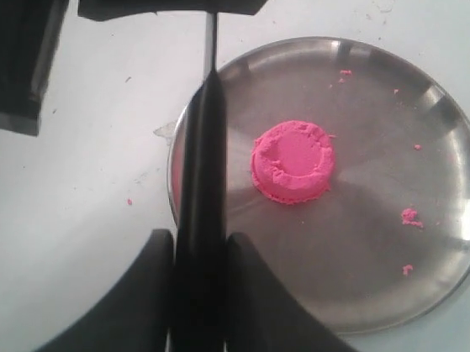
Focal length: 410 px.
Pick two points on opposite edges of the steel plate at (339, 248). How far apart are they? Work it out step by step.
True size ≈ 26.6 cm
Edge pixels: (343, 39), (357, 332)
Apparent size = √((357 − 343)² + (332 − 39)²) = 293 px
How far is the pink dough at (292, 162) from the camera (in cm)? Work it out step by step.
True size ≈ 6.7 cm
Edge pixels: (251, 162), (334, 162)
Apparent size = 334 − 251 = 83 px
Depth = focal length × true size / apparent size = 410 × 6.7 / 83 = 33.1 cm
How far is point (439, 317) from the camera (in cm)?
30.8
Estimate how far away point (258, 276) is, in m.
0.092
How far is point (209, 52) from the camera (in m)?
0.437
